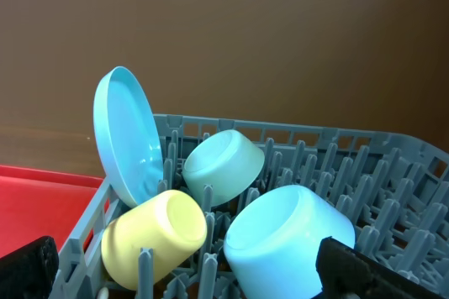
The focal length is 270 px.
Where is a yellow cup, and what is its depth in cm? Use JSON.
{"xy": [162, 226], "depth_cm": 21.9}
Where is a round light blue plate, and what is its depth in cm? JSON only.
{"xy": [124, 120], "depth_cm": 35.9}
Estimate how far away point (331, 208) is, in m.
0.230
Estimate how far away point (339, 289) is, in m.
0.082
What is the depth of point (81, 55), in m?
0.572
